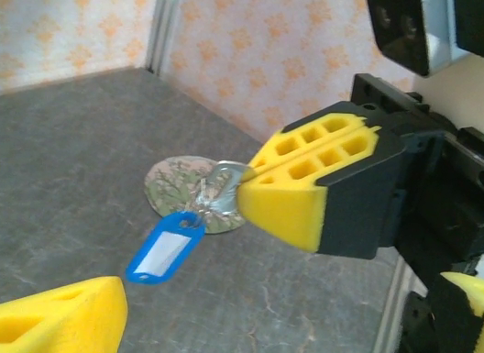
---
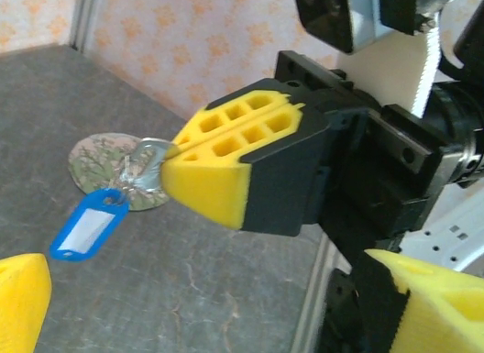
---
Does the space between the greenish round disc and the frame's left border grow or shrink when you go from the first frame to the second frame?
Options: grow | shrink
shrink
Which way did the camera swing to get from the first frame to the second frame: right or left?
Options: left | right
right
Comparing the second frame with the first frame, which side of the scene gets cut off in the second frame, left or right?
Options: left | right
left
